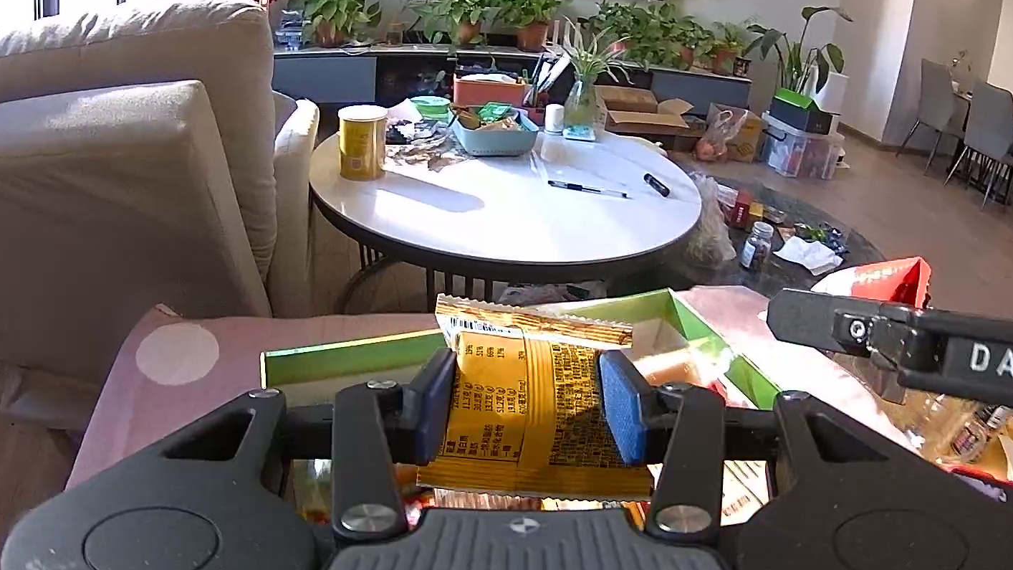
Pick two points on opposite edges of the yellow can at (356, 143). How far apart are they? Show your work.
Physical size: about 7.8 cm
Opposite edges: (339, 143), (384, 143)
Size in pixels = 384 - 339 = 45 px
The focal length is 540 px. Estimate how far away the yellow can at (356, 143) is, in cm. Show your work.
Distance from the camera = focal length * physical size / size in pixels = 540 * 7.8 / 45 = 93.6 cm
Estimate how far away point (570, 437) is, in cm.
12.6
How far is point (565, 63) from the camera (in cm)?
126.8
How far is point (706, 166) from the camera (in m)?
2.46
